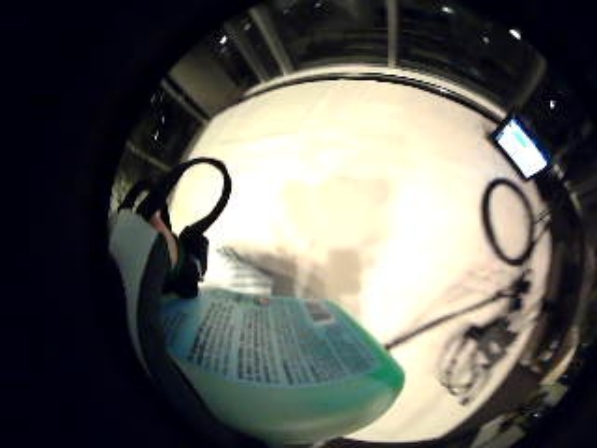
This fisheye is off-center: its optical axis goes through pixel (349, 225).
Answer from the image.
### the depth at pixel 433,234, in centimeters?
18.9

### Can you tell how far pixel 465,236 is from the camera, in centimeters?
18.2

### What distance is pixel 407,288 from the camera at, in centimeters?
18.0

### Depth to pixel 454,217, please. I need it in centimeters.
19.0

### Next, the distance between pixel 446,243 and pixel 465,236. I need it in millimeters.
36

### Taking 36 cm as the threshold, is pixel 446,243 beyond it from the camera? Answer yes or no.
No.

